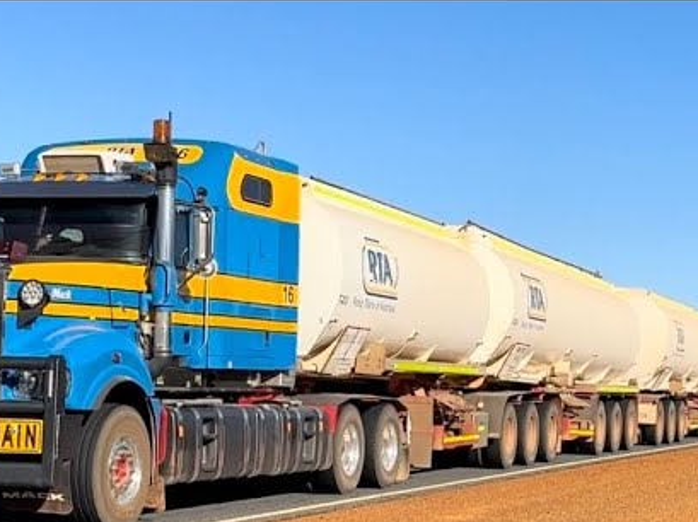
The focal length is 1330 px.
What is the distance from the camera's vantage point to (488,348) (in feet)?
74.0

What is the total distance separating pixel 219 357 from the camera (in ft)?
46.7

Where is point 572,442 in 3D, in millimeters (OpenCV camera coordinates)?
(5334, 4344, 31997)

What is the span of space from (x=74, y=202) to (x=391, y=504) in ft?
17.0

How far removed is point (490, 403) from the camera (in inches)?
913

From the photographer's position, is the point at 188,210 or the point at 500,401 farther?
the point at 500,401

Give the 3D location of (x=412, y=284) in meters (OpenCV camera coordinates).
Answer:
(0.90, 0.33, 19.06)

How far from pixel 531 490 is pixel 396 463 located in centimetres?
204

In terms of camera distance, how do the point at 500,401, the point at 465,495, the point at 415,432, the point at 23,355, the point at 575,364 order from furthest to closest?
the point at 575,364 > the point at 500,401 > the point at 415,432 > the point at 465,495 > the point at 23,355

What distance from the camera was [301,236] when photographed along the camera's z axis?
16.0 meters

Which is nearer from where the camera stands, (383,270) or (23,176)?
(23,176)

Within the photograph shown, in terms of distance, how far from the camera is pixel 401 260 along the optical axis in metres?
18.8

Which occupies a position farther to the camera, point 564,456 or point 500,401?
point 564,456

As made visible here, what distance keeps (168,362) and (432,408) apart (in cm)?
767

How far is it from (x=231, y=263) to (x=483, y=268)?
9.11 meters

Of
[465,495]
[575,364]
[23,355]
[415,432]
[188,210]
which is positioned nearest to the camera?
[23,355]

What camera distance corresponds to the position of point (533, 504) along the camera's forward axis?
15.3m

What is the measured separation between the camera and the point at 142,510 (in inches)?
505

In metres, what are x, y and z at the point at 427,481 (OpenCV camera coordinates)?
(1.15, 3.24, 19.51)

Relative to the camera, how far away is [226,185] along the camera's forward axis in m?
14.3

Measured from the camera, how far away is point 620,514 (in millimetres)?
14176

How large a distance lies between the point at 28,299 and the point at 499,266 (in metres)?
13.1

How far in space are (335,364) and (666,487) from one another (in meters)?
4.90
